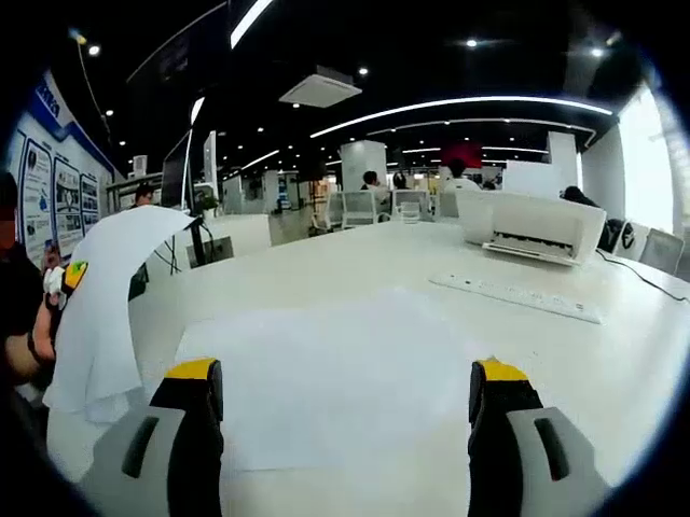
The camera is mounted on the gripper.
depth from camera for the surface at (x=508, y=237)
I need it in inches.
19.3 in
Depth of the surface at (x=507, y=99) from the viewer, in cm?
218.0 cm
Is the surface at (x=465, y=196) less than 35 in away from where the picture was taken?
Yes
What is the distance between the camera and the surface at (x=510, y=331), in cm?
18.8 cm
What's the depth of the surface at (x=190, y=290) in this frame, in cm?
34.1 cm
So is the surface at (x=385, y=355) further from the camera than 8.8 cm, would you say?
Yes
